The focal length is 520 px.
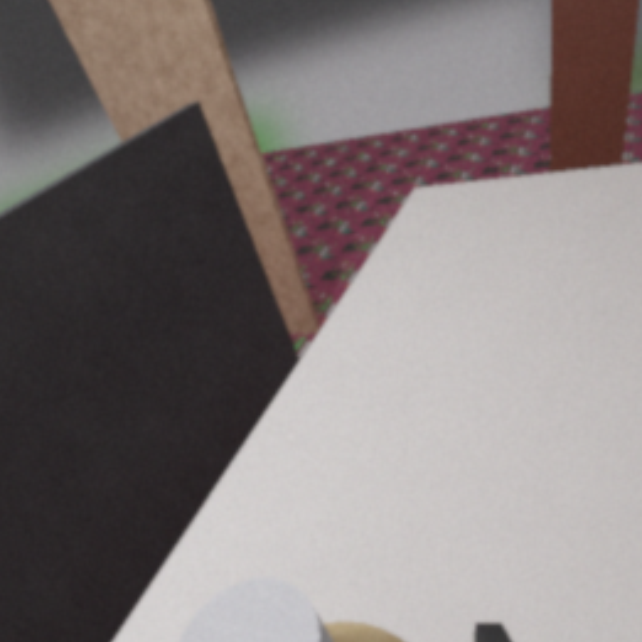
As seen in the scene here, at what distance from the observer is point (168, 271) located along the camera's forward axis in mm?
843

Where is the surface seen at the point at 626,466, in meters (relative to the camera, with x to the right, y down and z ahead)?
(0.202, 0.095, 0.318)

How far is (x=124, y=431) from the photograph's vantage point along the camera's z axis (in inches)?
29.36

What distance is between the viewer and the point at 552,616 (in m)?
0.249

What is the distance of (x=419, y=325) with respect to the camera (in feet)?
1.720

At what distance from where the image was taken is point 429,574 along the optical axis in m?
0.292

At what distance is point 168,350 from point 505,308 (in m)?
0.530

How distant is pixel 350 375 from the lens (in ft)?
1.599

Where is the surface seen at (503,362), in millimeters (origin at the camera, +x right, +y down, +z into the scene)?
(157, 38, 441)

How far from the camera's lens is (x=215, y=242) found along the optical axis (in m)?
0.942

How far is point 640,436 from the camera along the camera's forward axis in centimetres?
33.5

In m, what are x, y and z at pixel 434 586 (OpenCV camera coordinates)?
(0.068, 0.160, 0.284)

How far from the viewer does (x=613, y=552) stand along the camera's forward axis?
10.65 inches
